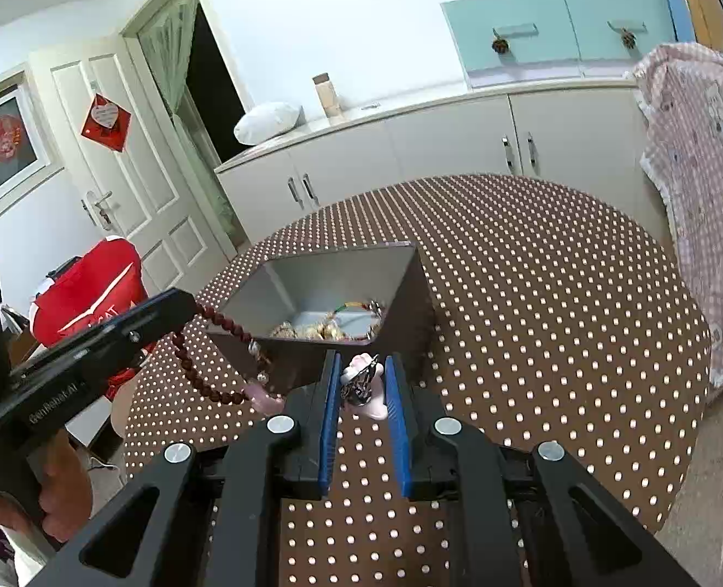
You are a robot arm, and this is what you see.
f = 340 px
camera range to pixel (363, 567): 131 mm.
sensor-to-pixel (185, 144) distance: 2024 mm.
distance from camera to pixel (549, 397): 172 mm.
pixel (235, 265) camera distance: 484 mm.
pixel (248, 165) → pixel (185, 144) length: 1304 mm.
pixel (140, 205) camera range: 1668 mm.
